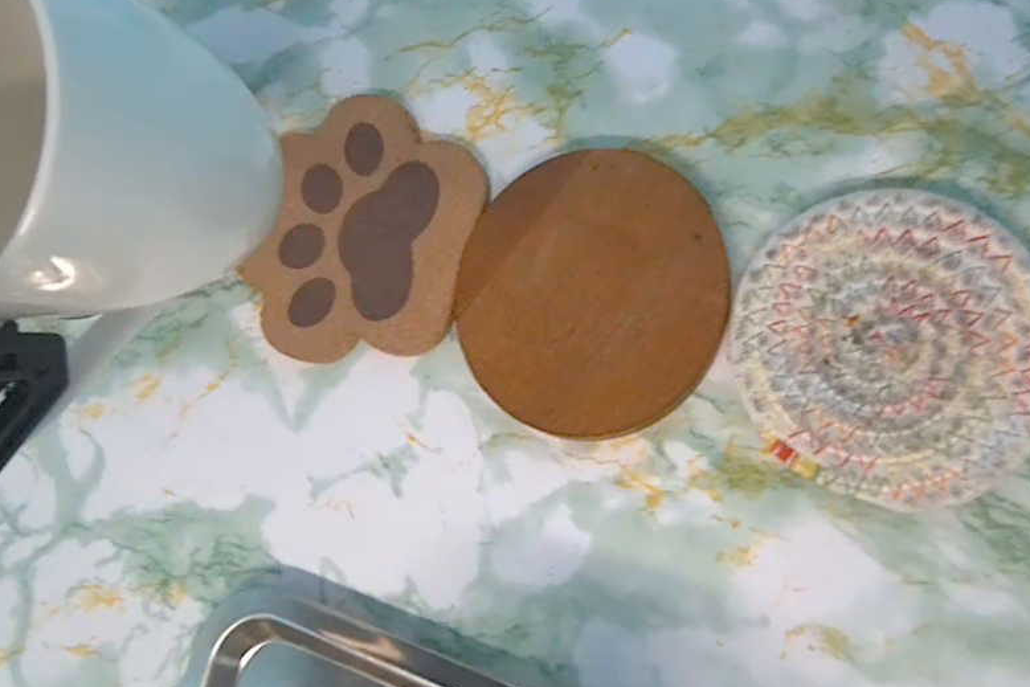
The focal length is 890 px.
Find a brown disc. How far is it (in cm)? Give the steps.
Position in the image: (597, 278)
Opposite edges: (593, 150), (593, 438)
Apparent span = 438 - 150 = 288 px
True span ≈ 10.8 cm
Distance = focal length · true span / apparent span = 890 · 10.8 / 288 = 33.4 cm
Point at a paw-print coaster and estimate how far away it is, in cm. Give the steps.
Position in the image: (350, 272)
Opposite edges: (324, 361), (407, 111)
Apparent span = √((407 - 324)² + (361 - 111)²) = 263 px
True span ≈ 11.1 cm
Distance = focal length · true span / apparent span = 890 · 11.1 / 263 = 37.6 cm
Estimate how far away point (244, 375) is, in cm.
40.6
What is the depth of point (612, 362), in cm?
34.0
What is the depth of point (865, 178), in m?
0.333
